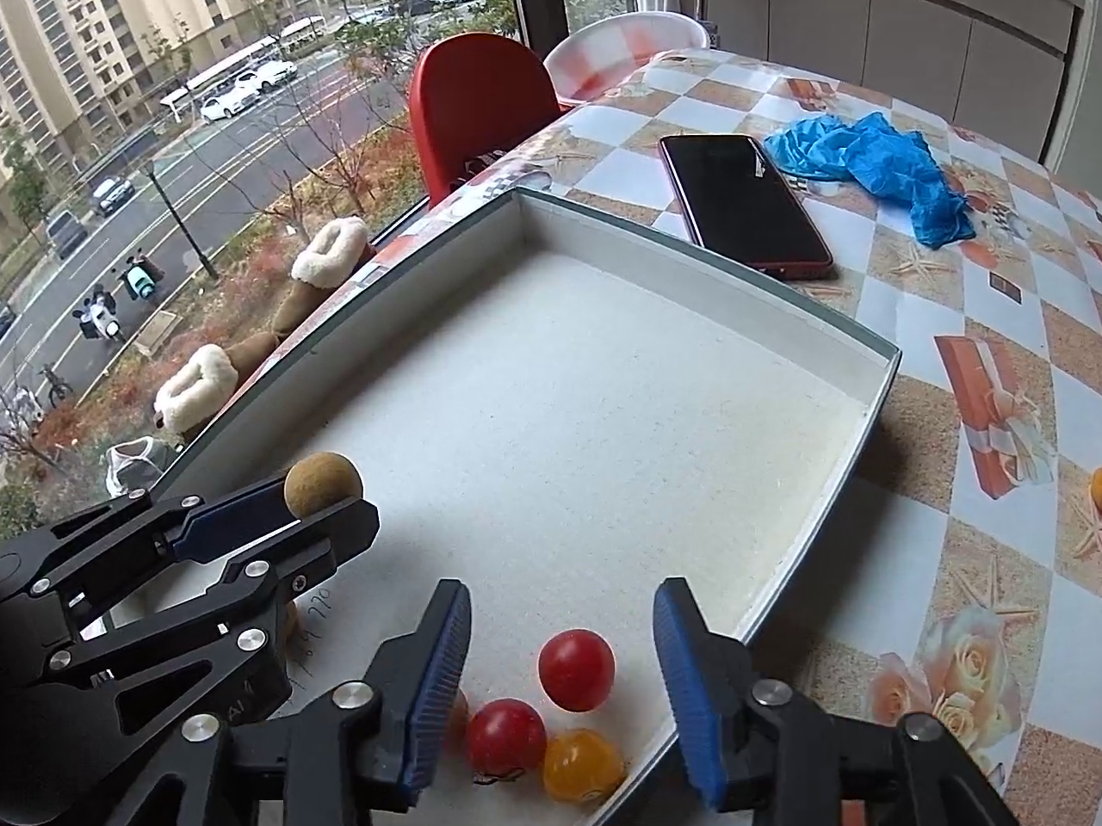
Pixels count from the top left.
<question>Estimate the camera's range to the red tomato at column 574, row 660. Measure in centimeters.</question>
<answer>13.8 cm.</answer>
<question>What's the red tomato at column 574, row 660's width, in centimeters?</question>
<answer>2.1 cm.</answer>
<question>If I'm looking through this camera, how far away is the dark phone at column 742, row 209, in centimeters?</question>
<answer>26.9 cm.</answer>
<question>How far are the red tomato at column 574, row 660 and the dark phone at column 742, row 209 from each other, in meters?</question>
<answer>0.260 m.</answer>
